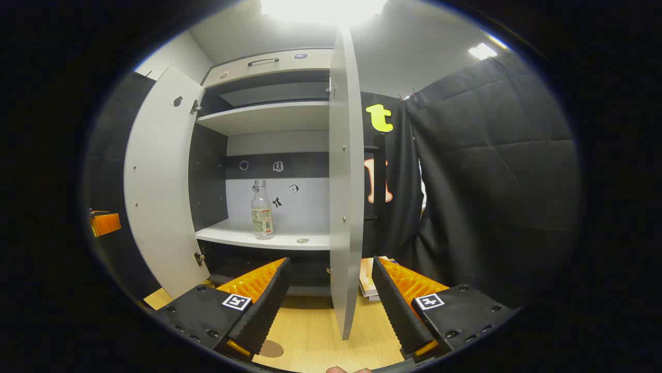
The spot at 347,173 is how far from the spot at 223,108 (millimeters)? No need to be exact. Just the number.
686

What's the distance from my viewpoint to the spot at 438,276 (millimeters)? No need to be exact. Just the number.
728

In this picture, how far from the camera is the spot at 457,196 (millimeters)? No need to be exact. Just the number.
690

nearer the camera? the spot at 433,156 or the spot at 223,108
spot at 223,108

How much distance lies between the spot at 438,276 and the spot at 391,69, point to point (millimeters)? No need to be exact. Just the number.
2011

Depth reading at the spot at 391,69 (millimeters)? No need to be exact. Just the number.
1152

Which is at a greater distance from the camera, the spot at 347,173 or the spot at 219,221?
spot at 219,221

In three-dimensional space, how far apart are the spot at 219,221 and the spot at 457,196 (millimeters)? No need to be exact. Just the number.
1160

